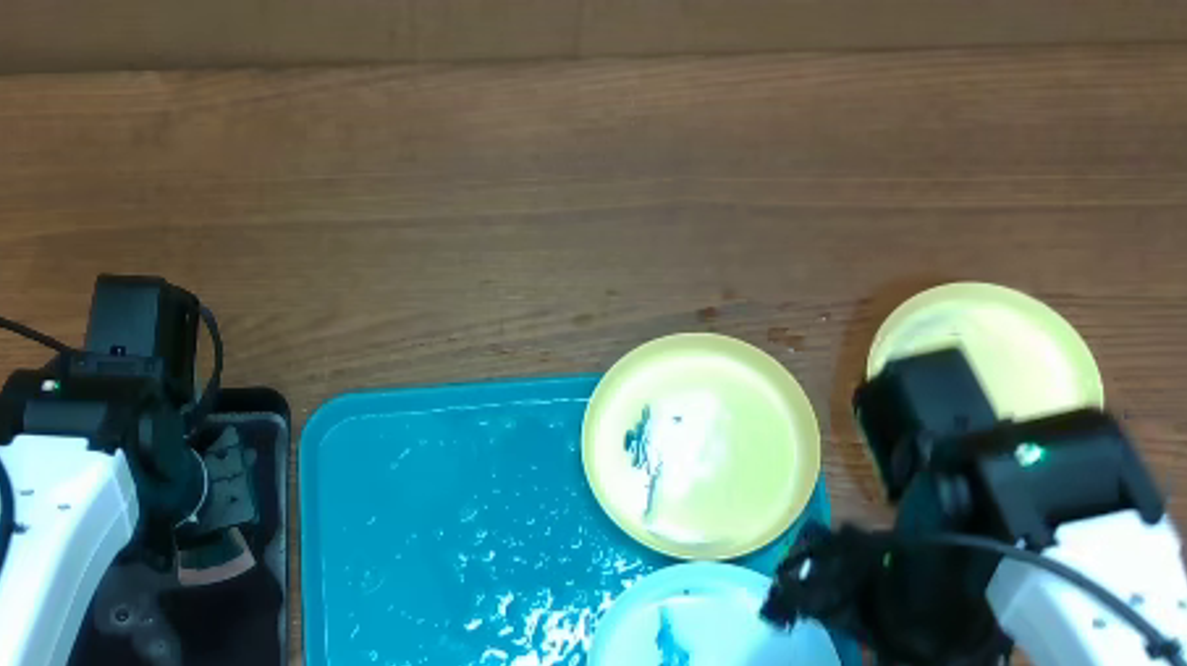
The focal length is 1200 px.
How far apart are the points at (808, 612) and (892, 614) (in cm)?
4.7
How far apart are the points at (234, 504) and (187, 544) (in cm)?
4.4
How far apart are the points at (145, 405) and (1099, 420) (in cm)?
43.4
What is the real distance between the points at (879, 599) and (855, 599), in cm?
3.0
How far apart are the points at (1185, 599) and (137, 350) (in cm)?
50.0
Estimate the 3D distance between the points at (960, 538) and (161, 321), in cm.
42.0
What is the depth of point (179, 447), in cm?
62.5
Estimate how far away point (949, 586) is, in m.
0.58
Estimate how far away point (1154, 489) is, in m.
0.49
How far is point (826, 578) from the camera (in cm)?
67.4
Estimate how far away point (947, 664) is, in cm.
65.4
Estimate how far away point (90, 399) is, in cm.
57.0
